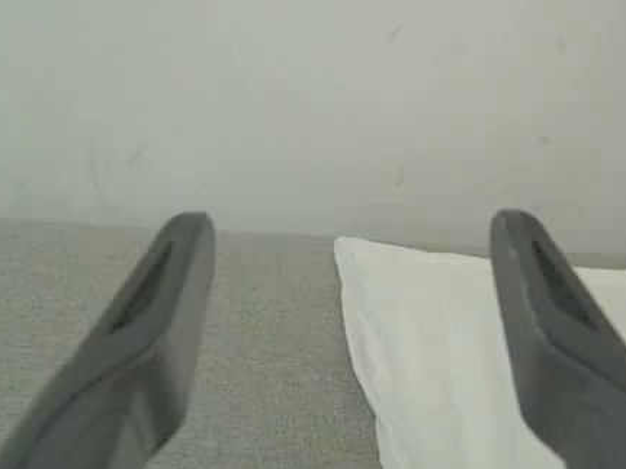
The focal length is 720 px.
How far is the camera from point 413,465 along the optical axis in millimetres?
315

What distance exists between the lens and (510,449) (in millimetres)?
326

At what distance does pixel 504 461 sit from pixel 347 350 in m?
0.097

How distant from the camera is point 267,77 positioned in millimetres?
573

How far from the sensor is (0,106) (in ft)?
1.889

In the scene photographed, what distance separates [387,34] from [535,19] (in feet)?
0.408

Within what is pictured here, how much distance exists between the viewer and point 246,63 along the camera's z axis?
56.4 centimetres

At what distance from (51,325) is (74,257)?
0.080 meters

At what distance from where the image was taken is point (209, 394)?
34.7 cm

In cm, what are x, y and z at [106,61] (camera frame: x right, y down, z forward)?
(-16.1, -13.5, 55.9)

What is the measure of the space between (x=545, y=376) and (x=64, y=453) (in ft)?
0.159

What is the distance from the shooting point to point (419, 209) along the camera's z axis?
0.651 meters

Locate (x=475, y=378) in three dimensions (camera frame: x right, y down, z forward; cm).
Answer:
(8.1, 7.1, 36.4)

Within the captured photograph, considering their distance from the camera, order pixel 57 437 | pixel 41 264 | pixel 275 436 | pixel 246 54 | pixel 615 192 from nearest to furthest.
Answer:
pixel 57 437, pixel 275 436, pixel 41 264, pixel 246 54, pixel 615 192

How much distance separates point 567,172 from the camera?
64.1 cm

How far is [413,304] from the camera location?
0.413 metres

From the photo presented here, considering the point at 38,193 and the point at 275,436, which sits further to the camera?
the point at 38,193

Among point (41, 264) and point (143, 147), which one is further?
point (143, 147)

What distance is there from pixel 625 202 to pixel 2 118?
556mm

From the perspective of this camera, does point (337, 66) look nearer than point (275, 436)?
No

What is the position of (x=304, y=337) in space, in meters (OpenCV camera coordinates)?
(-0.004, 0.053, 0.387)

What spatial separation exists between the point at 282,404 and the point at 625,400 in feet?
0.933

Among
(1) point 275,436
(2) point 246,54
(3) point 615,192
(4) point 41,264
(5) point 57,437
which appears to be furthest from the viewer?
(3) point 615,192
